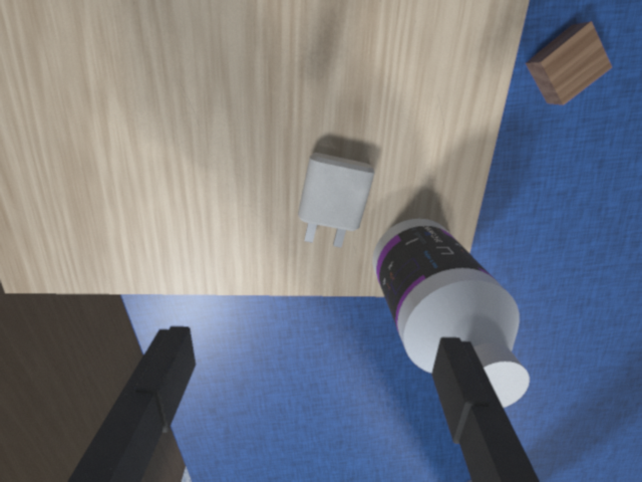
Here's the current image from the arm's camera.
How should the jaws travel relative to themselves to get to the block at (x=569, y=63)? right 16 cm; up 9 cm; forward 15 cm
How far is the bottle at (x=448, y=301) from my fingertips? 9 cm
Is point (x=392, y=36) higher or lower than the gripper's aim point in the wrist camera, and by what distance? up 11 cm
